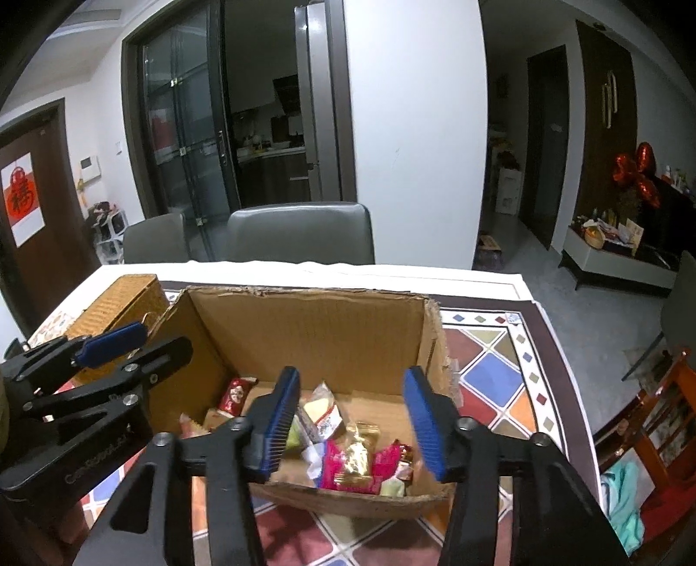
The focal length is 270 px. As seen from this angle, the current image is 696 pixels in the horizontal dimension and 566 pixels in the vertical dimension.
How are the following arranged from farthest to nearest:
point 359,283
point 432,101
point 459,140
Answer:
point 459,140 > point 432,101 > point 359,283

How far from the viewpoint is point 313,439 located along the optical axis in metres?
0.240

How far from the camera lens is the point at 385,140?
3.327ft

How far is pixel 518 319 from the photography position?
38.4cm

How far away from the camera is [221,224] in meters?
1.571

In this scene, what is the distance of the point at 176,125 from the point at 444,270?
1765mm

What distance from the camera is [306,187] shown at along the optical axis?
3112 millimetres

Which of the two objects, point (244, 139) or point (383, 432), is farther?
point (244, 139)

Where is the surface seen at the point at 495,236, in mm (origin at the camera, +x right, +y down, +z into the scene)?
(1397, -617, 2311)

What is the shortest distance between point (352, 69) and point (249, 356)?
118.0cm

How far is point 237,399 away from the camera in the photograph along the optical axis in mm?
270

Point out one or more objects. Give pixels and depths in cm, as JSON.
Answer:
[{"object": "cardboard box", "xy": [304, 330], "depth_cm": 23.9}]

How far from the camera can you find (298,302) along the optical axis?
8.63 inches

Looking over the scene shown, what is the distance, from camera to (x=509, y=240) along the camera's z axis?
7.349 feet

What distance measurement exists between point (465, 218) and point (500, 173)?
2.156 m

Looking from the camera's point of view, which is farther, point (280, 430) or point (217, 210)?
point (217, 210)

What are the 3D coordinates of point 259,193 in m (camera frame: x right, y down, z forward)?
(-1.238, -1.414, 3.231)

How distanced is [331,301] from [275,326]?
0.214 feet
